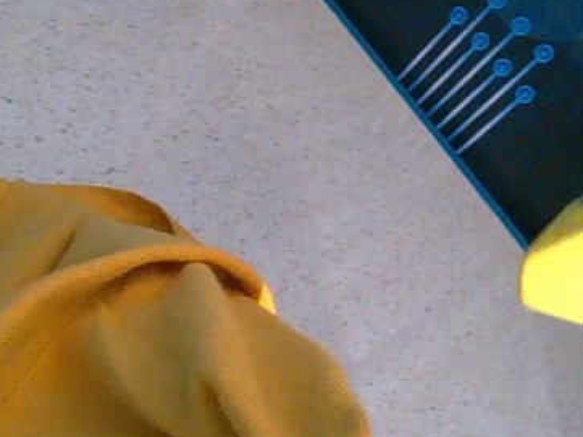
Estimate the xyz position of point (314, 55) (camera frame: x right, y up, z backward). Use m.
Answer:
(0.022, 0.162, -0.642)

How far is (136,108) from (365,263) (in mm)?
208

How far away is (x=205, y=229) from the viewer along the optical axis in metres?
0.421

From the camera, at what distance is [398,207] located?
56.9 cm

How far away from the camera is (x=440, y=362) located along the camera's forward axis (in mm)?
476

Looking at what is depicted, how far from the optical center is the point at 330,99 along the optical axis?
24.09 inches

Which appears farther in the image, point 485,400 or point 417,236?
point 417,236

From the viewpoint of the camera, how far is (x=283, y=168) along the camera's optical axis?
0.507 m

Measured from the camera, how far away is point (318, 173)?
1.742ft

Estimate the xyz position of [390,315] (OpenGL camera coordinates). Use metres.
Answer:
(0.075, -0.074, -0.475)

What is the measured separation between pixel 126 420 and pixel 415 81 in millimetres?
670

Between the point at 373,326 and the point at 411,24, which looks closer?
the point at 373,326

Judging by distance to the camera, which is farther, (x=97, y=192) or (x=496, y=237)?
(x=496, y=237)

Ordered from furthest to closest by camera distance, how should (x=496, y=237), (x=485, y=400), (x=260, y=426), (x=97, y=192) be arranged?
1. (x=496, y=237)
2. (x=485, y=400)
3. (x=97, y=192)
4. (x=260, y=426)

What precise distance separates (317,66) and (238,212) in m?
0.243

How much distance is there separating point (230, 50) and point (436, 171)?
241mm

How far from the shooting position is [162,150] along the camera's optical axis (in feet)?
1.448

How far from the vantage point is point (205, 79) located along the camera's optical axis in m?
0.517

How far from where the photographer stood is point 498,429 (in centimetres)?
46.8

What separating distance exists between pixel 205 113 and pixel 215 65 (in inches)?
2.61

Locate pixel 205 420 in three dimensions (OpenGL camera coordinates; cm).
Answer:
(-1.3, -3.1, -9.3)

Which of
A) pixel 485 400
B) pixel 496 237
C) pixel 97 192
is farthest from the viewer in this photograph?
pixel 496 237

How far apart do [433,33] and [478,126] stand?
4.47 inches
